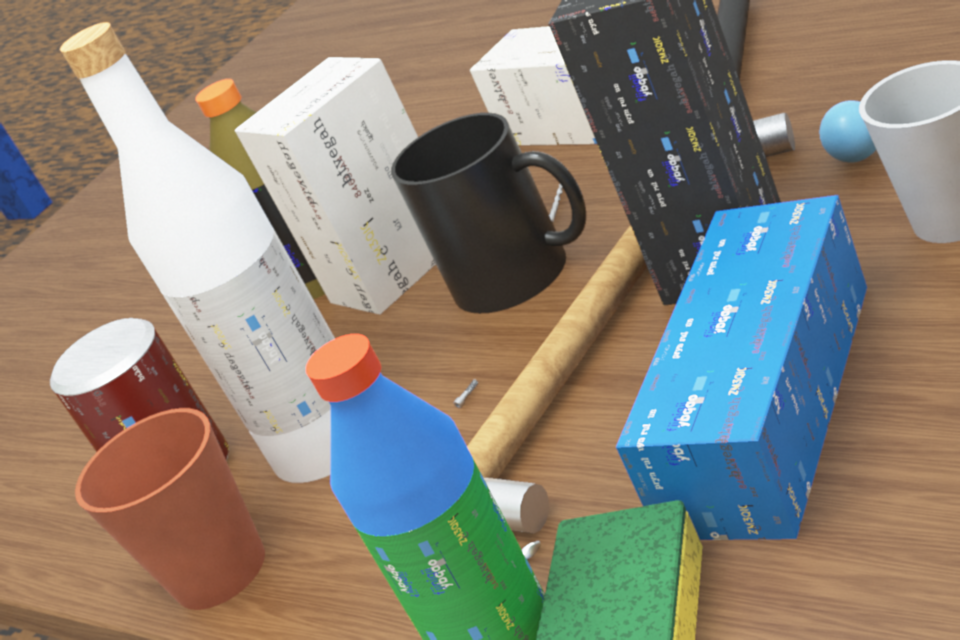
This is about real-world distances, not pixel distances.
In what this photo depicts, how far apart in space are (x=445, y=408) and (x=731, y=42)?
0.405 metres

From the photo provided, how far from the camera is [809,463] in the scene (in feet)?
2.401

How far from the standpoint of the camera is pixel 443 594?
2.165ft

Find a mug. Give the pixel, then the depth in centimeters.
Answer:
(486, 211), 94.8 centimeters

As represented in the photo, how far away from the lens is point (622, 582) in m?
0.682

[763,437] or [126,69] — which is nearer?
[763,437]

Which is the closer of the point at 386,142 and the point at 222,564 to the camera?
the point at 222,564

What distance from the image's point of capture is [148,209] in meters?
0.819

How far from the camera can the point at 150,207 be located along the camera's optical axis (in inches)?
32.23

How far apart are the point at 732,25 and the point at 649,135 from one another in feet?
1.156

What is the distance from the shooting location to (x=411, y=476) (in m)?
0.629

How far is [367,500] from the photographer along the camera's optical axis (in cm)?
63.3

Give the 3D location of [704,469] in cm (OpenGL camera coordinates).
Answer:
(10.8, -7.2, -69.8)

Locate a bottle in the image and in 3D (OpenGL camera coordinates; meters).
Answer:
[215,263], at (-0.151, 0.032, -0.830)

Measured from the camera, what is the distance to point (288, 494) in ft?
2.993

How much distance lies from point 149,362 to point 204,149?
0.153m

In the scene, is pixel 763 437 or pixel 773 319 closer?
pixel 763 437

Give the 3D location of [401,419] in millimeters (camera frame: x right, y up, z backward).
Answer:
(-34, -43, -631)

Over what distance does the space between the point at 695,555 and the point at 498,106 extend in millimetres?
549
